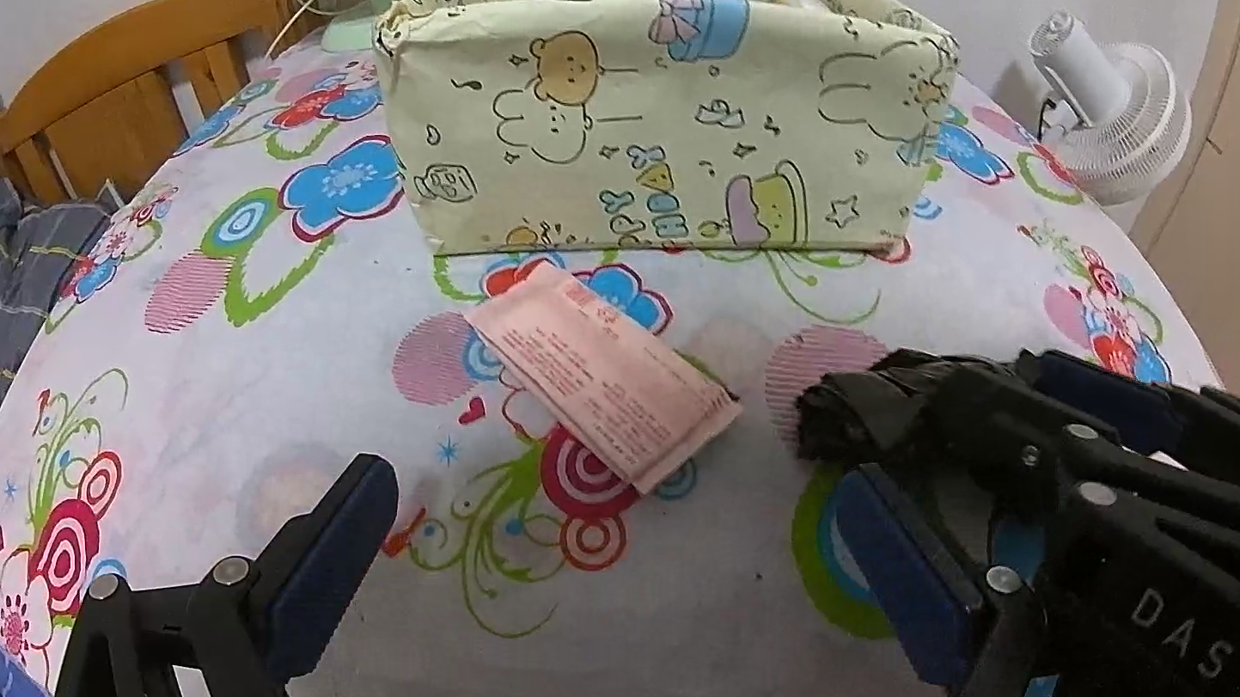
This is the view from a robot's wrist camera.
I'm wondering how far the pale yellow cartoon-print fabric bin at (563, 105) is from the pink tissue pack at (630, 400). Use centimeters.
9.1
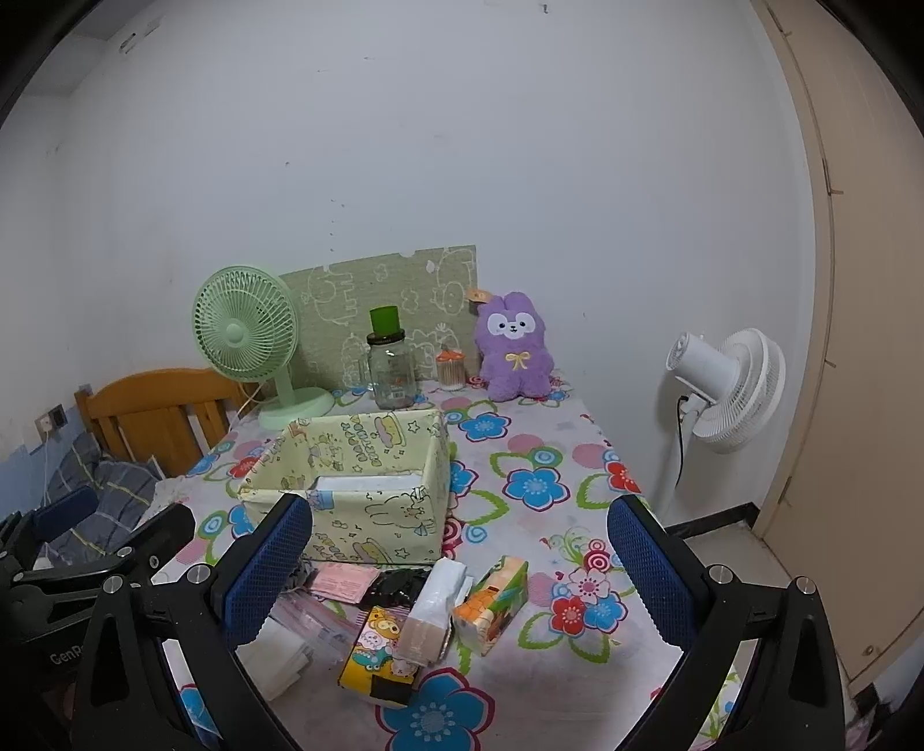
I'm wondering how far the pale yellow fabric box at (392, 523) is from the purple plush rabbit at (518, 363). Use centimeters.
41.4
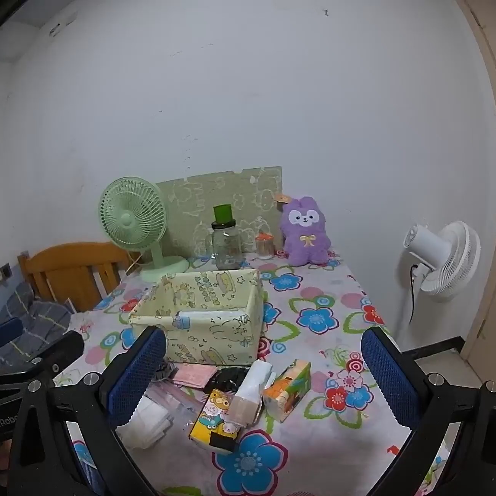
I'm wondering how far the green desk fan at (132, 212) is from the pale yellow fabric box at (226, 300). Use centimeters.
34.9
